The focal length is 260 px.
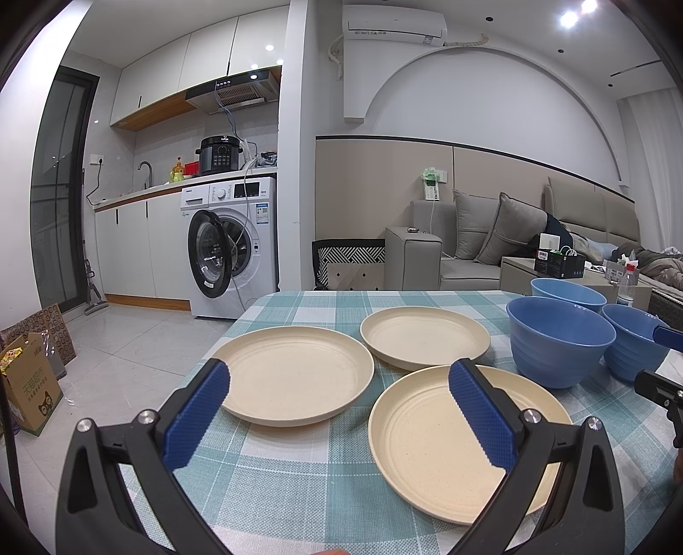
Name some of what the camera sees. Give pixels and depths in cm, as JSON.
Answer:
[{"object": "white washing machine", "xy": [238, 239], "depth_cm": 136.6}]

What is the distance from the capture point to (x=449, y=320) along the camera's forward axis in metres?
0.43

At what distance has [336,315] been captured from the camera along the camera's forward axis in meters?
0.50

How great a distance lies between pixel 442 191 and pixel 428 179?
168mm

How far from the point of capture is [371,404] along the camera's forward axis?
0.839ft

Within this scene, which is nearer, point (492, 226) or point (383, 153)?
point (492, 226)

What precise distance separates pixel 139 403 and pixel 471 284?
155.6 centimetres

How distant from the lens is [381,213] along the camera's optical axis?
1.85 meters

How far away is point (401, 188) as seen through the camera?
1792mm

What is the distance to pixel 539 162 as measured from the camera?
5.259 feet

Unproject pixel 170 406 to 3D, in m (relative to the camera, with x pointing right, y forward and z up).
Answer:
(-0.057, 0.067, -0.041)

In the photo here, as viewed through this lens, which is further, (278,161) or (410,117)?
(410,117)

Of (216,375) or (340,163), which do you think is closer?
(216,375)

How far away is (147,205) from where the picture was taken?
145.7 centimetres

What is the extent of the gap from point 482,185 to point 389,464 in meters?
2.10

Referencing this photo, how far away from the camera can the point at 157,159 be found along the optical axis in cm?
186.1

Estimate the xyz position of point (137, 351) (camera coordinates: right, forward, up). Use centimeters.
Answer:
(-110.5, 108.5, -37.0)

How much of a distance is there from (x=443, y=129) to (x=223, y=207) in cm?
168.7
